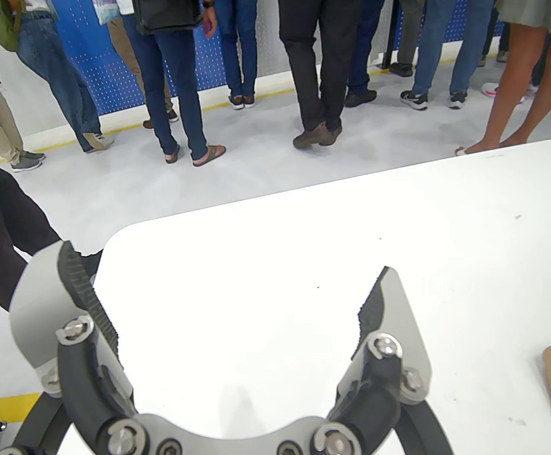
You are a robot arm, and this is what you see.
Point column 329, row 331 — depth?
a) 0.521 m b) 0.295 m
b
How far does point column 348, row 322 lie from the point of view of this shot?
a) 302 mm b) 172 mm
a
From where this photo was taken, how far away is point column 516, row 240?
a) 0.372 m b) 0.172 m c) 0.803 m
a
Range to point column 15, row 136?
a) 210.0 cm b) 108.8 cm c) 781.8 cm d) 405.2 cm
a
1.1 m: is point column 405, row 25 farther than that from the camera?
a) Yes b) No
a
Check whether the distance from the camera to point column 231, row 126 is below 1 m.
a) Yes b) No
b
